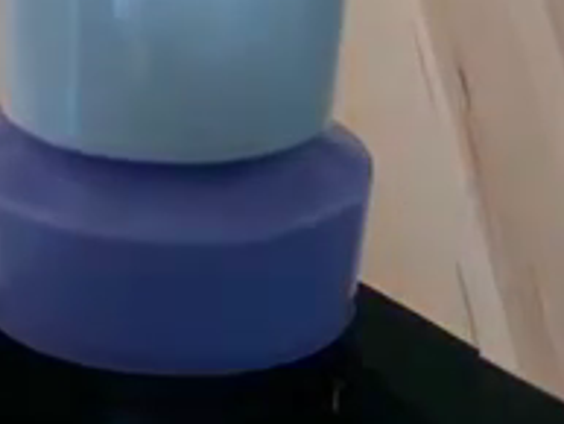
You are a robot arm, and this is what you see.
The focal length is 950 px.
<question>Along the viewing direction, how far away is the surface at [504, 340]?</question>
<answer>Around 33.0 cm.</answer>
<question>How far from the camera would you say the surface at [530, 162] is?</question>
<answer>Around 34.4 cm.</answer>
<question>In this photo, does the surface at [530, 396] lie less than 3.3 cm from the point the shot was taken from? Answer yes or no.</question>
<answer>No.</answer>
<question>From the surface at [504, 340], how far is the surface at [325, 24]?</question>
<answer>Around 27.3 cm.</answer>
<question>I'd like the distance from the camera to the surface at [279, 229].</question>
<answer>Around 6.7 cm.</answer>
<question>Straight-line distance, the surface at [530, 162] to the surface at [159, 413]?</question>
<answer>Around 28.9 cm.</answer>
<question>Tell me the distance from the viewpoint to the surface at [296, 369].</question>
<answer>Around 7.6 cm.</answer>
